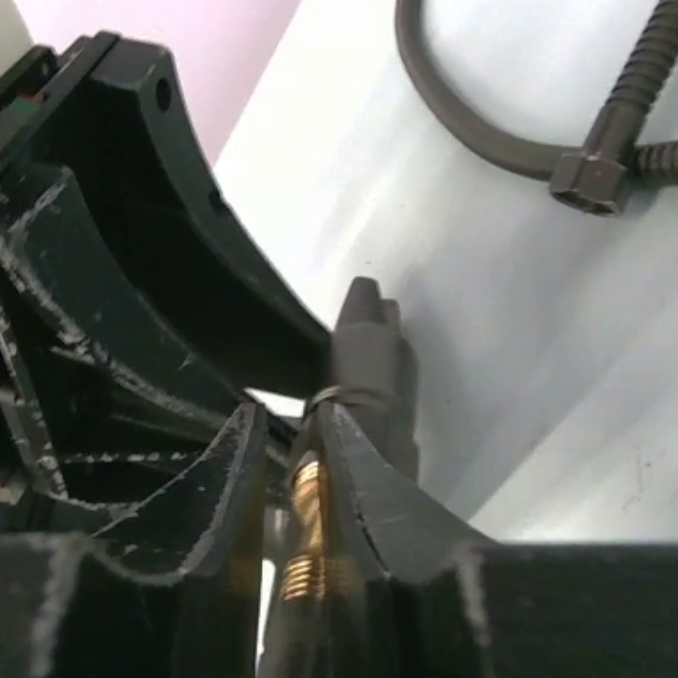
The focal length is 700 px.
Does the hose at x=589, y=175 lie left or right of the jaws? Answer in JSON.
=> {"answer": "right"}
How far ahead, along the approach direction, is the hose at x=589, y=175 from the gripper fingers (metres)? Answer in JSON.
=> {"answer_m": 0.090}
